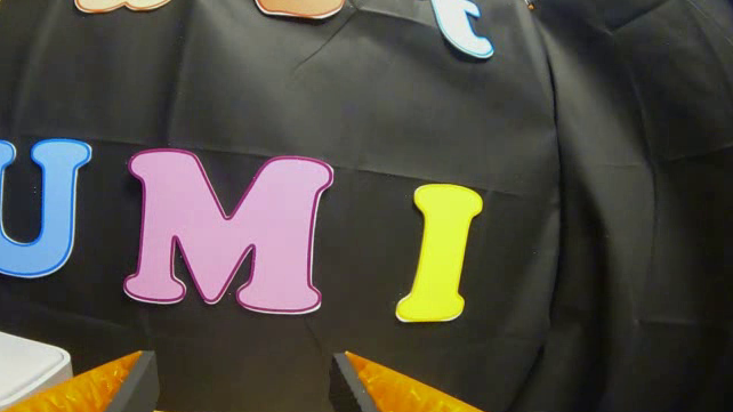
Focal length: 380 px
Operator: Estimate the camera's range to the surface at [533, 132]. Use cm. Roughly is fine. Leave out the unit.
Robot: 78
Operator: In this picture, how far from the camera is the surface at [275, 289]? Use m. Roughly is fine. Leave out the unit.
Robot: 0.55
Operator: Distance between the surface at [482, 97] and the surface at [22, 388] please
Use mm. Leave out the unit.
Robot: 902
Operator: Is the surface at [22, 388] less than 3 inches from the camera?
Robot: nope
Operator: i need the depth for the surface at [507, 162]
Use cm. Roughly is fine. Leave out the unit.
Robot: 74
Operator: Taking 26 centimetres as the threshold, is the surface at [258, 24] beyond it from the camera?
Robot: yep
